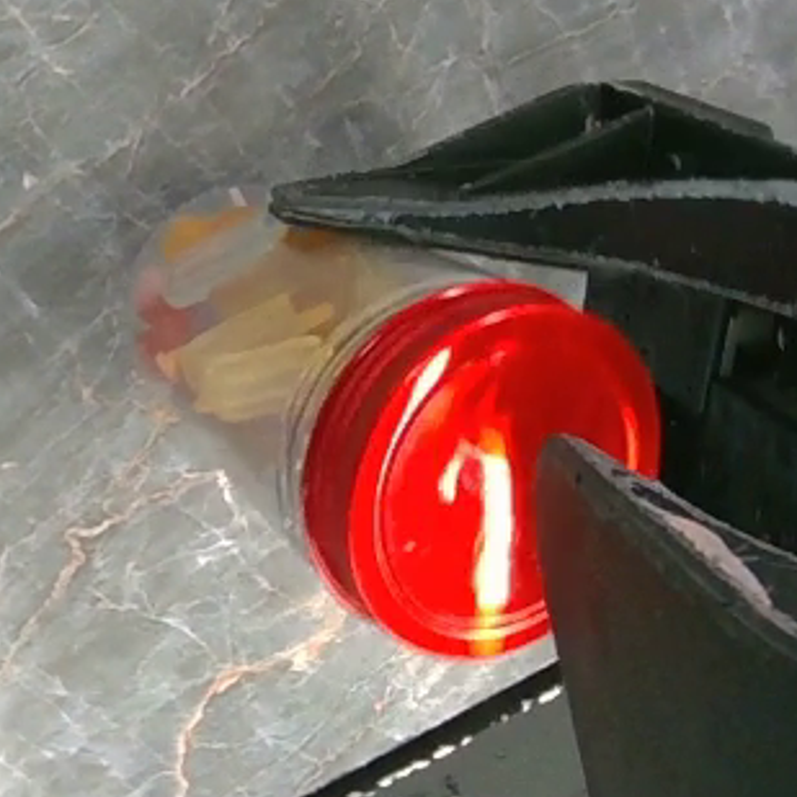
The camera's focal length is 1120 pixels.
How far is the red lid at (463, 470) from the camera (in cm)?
18.0
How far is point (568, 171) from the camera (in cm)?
22.4
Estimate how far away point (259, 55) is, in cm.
32.8
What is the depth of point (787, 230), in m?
0.175
